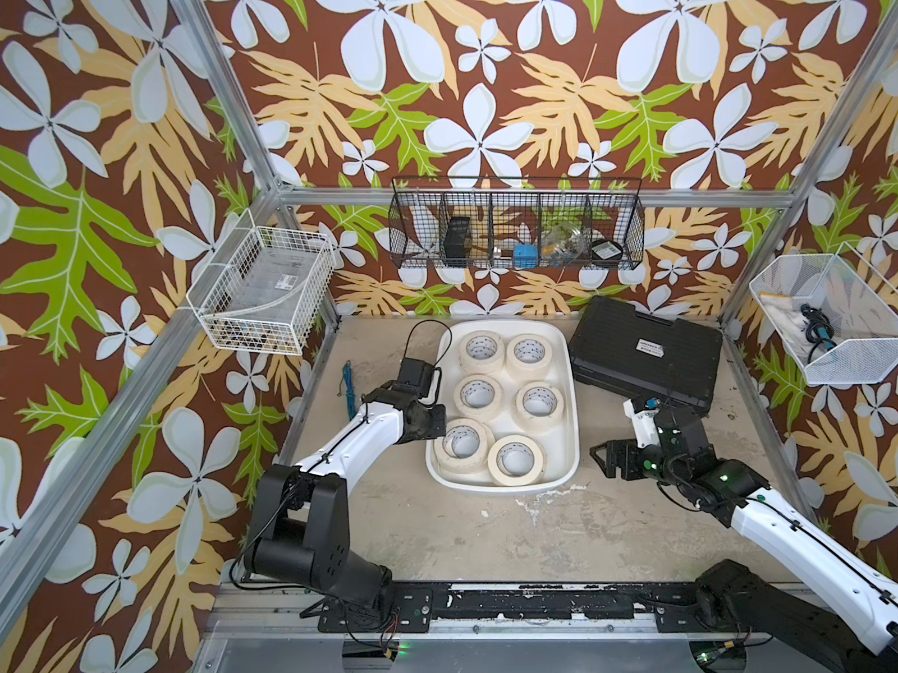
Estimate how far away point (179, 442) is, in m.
0.674
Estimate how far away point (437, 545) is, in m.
0.832
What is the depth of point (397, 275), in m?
1.159
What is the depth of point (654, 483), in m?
0.702
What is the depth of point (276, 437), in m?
0.975
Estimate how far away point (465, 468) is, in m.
0.865
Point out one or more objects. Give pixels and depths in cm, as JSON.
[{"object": "blue item in basket", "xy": [526, 256], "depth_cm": 96.9}, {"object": "white wire basket", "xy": [275, 286], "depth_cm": 79.6}, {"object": "black box in basket", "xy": [457, 231], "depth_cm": 101.8}, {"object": "black wire basket", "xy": [450, 230], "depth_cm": 101.5}]
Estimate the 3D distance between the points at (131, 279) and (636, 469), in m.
0.835
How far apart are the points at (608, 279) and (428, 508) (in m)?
0.772
